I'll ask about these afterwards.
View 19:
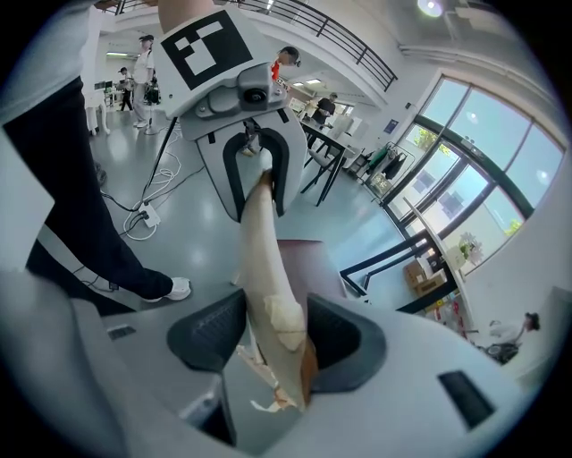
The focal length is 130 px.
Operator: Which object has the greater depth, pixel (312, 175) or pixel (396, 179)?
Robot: Pixel (396, 179).
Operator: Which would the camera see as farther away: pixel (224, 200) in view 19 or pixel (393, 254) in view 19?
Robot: Pixel (393, 254) in view 19.
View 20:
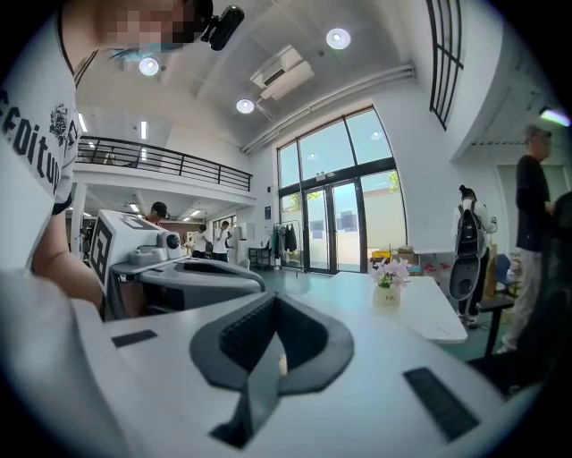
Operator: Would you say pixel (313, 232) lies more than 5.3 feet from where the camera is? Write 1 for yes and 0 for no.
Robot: 1
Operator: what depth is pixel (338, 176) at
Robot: 10.7 feet.
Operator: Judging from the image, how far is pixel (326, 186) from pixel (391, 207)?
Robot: 5.7 feet.
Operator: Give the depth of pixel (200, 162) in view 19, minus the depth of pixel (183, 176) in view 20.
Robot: -6.7 feet.
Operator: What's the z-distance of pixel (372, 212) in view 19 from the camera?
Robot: 8.3 feet.
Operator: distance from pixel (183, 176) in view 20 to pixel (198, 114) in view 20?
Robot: 6.9 feet.
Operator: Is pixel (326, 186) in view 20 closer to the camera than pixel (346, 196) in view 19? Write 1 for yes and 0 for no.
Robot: 0
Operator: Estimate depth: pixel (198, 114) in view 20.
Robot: 10.4 feet.
